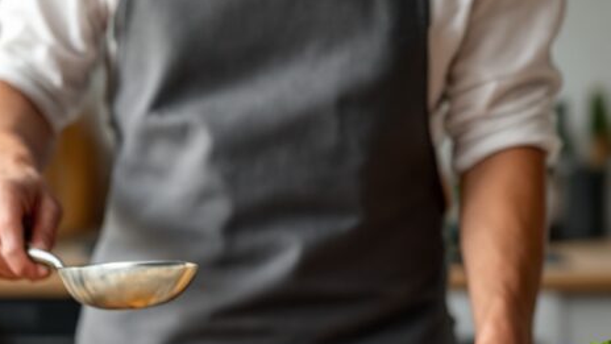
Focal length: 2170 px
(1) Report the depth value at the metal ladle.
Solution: 1.85 metres.
